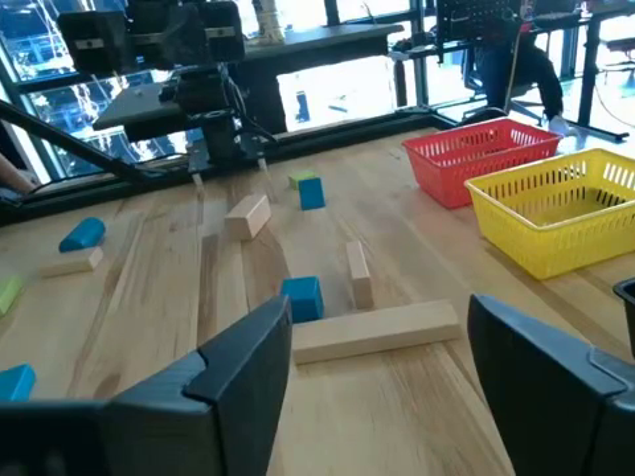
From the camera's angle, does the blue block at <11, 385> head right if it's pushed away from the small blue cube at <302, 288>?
no

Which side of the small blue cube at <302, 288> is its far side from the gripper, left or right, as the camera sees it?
left

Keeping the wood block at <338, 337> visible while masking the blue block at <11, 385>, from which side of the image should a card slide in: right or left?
left

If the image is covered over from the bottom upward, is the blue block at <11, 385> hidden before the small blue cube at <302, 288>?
yes

